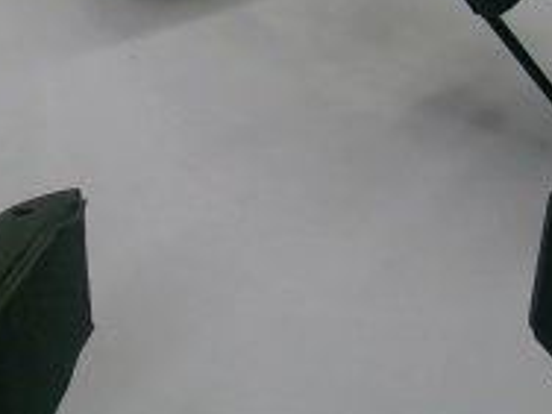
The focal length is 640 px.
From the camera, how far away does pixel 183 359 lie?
0.192 metres

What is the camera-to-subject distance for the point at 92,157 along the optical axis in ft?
0.750

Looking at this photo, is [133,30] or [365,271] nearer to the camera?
[365,271]

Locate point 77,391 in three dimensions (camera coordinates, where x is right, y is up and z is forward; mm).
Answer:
(-55, -51, 172)

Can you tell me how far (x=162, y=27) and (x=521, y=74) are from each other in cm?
24.0

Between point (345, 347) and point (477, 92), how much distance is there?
21.6 cm

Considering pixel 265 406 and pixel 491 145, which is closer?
pixel 265 406

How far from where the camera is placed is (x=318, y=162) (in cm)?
27.9

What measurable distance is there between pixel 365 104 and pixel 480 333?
12.9 cm

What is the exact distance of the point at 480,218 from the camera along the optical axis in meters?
0.301

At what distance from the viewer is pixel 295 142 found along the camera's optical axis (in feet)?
0.924

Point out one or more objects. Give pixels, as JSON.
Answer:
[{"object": "brush", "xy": [524, 63]}]

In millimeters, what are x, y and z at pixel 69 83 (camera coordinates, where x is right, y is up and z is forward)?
(-82, 48, 248)

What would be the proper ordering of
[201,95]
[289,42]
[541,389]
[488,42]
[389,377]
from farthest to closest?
[488,42] > [289,42] > [201,95] > [541,389] > [389,377]

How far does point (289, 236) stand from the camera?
24.4cm

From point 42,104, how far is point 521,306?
0.689 ft

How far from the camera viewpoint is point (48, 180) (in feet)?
0.704

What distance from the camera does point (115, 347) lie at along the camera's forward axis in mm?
185
